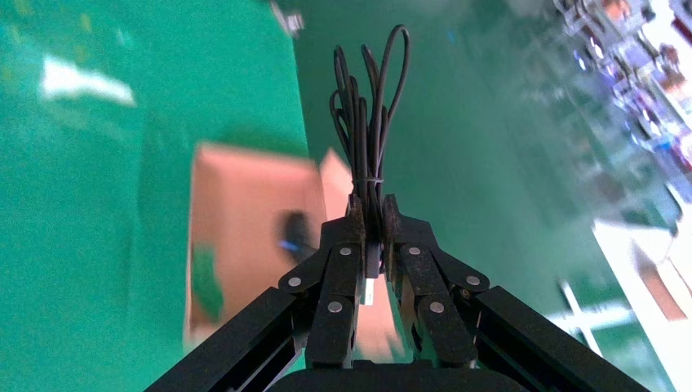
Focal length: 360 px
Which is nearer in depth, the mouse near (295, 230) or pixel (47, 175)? Comparing the mouse near (295, 230) and pixel (47, 175), the smaller distance from the camera belongs to pixel (47, 175).
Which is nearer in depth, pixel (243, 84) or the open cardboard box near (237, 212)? Comparing pixel (243, 84) and the open cardboard box near (237, 212), the smaller distance from the camera belongs to the open cardboard box near (237, 212).
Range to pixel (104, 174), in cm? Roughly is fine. Relative to the camera, pixel (104, 174) sits at a depth of 40 cm.
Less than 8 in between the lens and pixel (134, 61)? no
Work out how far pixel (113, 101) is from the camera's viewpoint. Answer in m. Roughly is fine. The distance from the camera to pixel (113, 101) is 0.44 m.
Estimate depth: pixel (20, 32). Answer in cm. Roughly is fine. From the viewpoint of this photo, pixel (20, 32) is 43 cm away.
